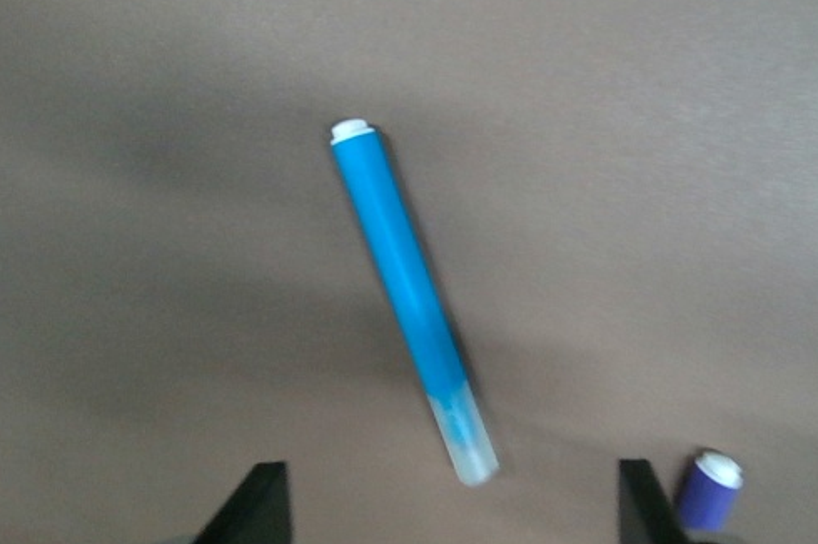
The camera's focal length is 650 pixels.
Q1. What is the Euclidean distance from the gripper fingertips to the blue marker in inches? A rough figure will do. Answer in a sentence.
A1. I'd put it at 3 in.

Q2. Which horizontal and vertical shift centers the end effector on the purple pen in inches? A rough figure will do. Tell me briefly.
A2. Just 3 in right and 1 in down.

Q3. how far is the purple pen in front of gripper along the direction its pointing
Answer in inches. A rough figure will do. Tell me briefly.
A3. Approximately 2 in.

